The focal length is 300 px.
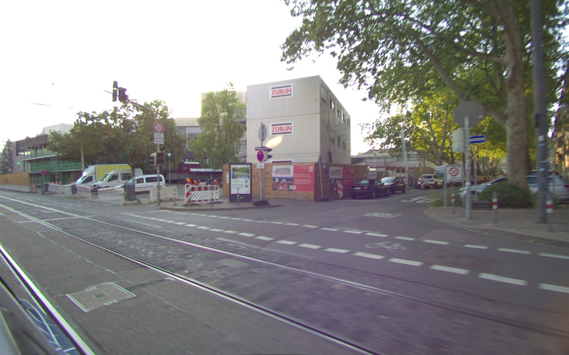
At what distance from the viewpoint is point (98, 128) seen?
30.2m

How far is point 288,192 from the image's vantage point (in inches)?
806

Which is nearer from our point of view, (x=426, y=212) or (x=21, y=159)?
(x=426, y=212)

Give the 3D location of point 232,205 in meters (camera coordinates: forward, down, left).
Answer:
(16.17, 1.54, 2.59)

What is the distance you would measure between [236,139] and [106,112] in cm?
1787

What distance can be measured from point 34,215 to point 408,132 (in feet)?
154

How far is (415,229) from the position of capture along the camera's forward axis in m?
8.25

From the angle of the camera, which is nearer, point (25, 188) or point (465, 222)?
point (465, 222)

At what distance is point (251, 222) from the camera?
10.3 metres

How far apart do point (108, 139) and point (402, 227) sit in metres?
29.4

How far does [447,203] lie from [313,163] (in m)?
8.31

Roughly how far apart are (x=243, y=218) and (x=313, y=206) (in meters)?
5.17

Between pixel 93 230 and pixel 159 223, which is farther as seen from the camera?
pixel 159 223

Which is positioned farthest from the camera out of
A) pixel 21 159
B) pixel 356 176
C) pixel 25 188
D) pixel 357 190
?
pixel 21 159

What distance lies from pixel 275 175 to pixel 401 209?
380 inches

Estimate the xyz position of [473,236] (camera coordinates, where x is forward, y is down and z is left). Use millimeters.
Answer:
(7273, 1443, -4762)

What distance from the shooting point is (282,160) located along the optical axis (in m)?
22.6

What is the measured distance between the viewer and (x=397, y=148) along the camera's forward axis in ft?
174

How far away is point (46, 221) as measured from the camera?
36.2 feet

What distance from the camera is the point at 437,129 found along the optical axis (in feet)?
179

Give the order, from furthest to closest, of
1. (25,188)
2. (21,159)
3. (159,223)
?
(21,159) → (25,188) → (159,223)

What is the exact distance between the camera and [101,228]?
29.6 feet

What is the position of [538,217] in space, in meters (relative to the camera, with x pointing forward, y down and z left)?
(8.80, 1.20, -7.69)
